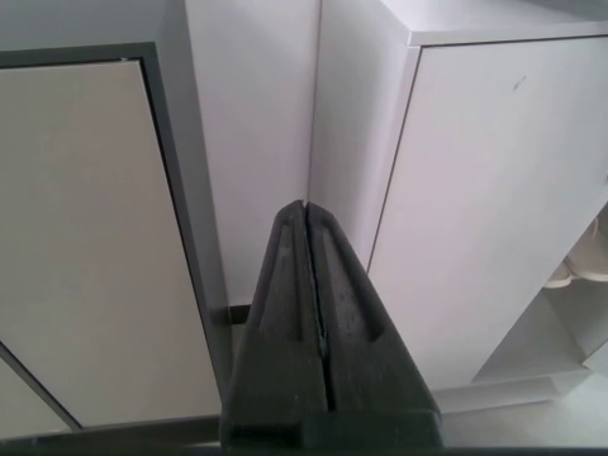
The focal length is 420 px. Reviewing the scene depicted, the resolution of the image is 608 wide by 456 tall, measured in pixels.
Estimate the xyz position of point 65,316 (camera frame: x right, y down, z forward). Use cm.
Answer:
(-27.8, 10.3, 45.6)

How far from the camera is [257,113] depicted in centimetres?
62.2

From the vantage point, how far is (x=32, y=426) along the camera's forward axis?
0.633 m

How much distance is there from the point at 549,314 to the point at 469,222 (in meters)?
0.574

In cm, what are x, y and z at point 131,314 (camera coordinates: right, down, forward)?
(-20.6, 10.3, 47.4)

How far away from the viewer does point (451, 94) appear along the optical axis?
0.332 meters

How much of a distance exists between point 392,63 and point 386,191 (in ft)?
0.385

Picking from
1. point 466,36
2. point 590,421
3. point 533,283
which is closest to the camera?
point 466,36

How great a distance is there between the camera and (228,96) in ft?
1.959

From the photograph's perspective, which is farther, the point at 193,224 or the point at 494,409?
the point at 494,409

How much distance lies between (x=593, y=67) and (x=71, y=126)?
0.406 m

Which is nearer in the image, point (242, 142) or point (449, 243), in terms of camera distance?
point (449, 243)

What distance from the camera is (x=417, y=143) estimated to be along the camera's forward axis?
0.361 metres

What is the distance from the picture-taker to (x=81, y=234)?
1.234ft

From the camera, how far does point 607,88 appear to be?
35.4 cm

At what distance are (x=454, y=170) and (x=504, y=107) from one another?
66 millimetres

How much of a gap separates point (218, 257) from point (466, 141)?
512 millimetres

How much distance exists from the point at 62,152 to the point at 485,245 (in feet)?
1.426

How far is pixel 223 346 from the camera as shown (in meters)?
0.672

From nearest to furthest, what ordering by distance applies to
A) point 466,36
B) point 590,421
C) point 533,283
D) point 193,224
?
point 466,36
point 193,224
point 533,283
point 590,421

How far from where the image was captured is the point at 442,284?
52.2 cm

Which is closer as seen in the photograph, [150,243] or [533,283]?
[150,243]

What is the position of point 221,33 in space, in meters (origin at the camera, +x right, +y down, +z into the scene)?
(-0.109, -0.255, 0.535)
